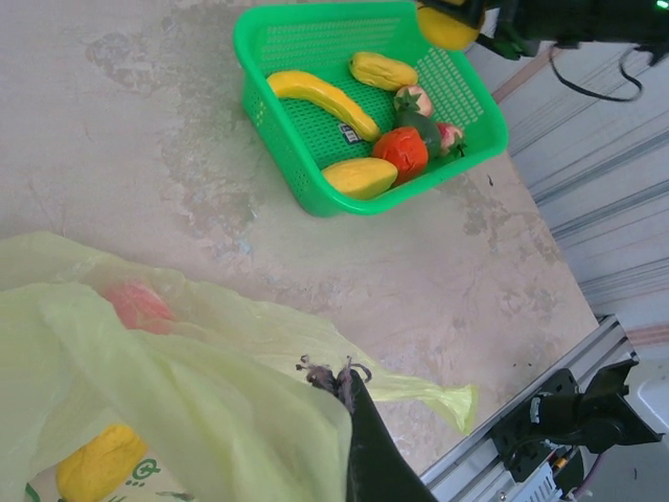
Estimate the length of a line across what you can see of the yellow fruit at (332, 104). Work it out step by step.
Real size ~ 15.7 cm
Edge pixels: (272, 74), (377, 126)
Size in pixels = sqrt((377 - 272)**2 + (126 - 74)**2) = 117 px
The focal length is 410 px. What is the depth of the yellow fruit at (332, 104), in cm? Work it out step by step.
Depth = focal length * real size / size in pixels = 410 * 15.7 / 117 = 55.0 cm
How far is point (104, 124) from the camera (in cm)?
41.7
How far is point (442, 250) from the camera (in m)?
0.59
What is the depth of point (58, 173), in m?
0.38
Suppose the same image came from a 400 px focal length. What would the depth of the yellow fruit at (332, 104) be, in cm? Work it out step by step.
Depth = focal length * real size / size in pixels = 400 * 15.7 / 117 = 53.7 cm
